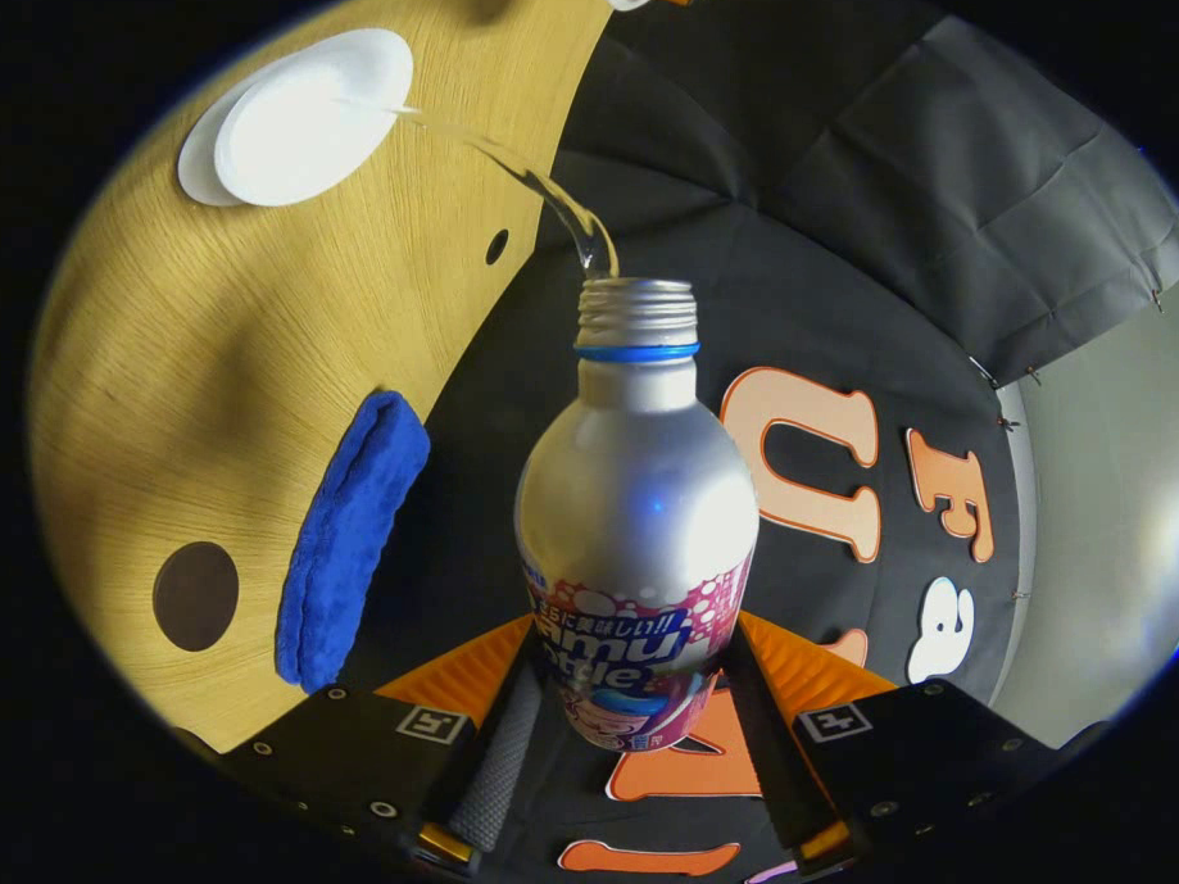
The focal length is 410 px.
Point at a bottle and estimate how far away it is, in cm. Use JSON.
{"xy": [635, 503], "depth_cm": 8.3}
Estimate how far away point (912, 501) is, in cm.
59.9
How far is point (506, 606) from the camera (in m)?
0.410
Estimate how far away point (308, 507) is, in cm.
28.5
